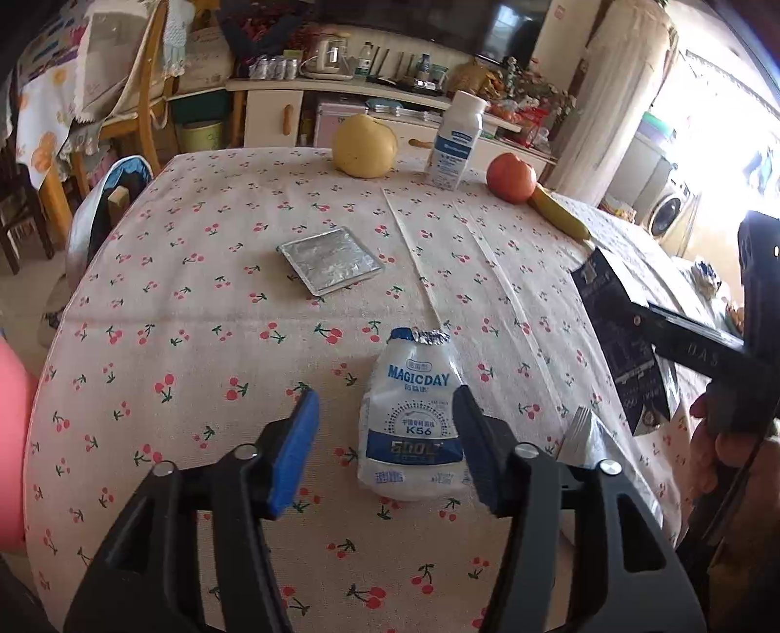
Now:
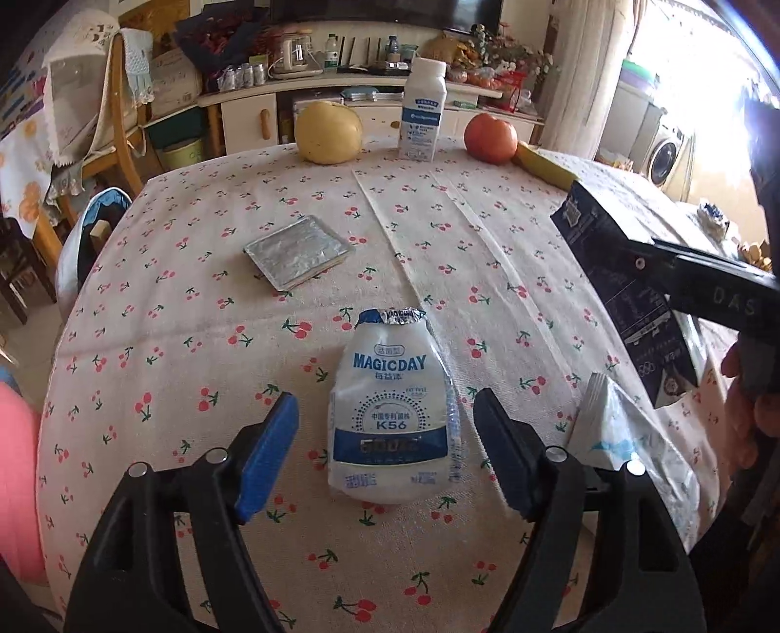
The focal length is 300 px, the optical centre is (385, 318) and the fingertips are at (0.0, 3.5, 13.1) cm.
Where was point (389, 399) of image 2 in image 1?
[417, 408]
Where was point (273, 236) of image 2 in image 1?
[308, 240]
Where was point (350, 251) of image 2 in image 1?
[381, 268]
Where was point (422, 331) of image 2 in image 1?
[447, 353]
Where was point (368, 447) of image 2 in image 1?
[398, 448]
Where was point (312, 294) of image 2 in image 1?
[343, 304]
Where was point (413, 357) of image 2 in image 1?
[438, 374]
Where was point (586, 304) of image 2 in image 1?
[579, 346]
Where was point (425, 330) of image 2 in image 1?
[449, 352]
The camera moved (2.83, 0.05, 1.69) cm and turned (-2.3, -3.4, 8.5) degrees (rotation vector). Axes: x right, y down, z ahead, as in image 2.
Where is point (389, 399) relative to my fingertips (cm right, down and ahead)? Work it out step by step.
Match in image 1: (417, 408)
Lens distortion: small
Without the rotation = (417, 408) rotated by (2.3, 3.4, -8.5) degrees = (447, 389)
Parallax in x = 447 - 389 = 58 px
Pixels from centre = 447 - 385 = 62 px
Depth = (focal length * move right - pixels from centre * move ahead) / parallax = (300 * 2.83 - 62 * 1.69) / 58 = (849 - 104.78) / 58 = 744.22 / 58 = 12.8 cm
Right of the camera = (x - centre x) * depth / focal length = (389 - 385) * 12.8 / 300 = 0.2 cm
Down from the camera = (y - centre y) * depth / focal length = (399 - 318) * 12.8 / 300 = 3.5 cm
From the fingertips = (right, down, depth) - fingertips = (0.2, 3.5, 12.8) - (0.0, 3.5, 13.1) = (0.2, 0.0, -0.3) cm
Between the fingers? yes
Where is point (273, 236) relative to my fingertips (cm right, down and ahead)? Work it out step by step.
Match in image 1: (308, 240)
Lens distortion: too large to triangulate
Depth: about 20.7 cm
Right of the camera: about -8.4 cm
Down from the camera: about -6.1 cm
From the fingertips = (right, down, depth) - fingertips = (-8.4, -6.1, 20.7) - (0.0, 3.5, 13.1) = (-8.4, -9.6, 7.6) cm
Between the fingers? no
